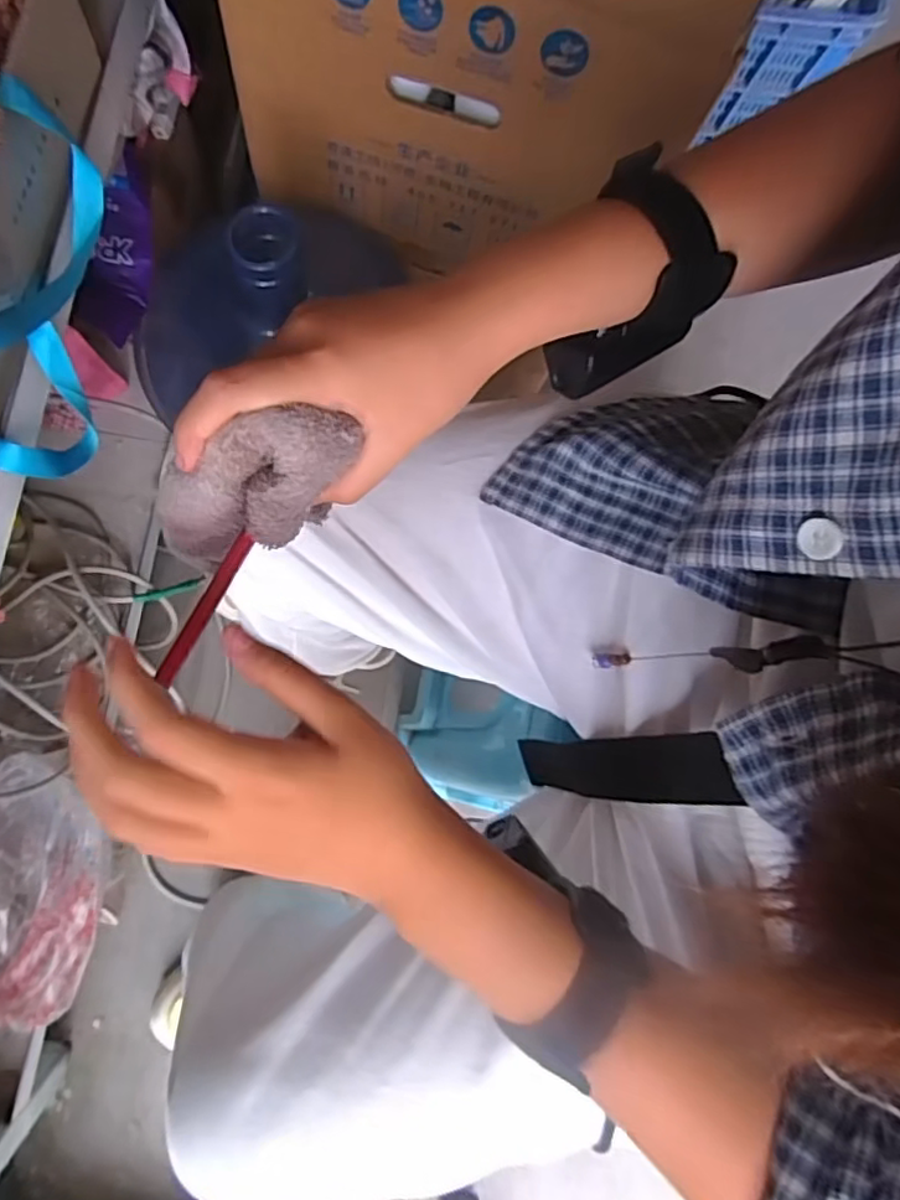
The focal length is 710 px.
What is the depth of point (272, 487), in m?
0.27
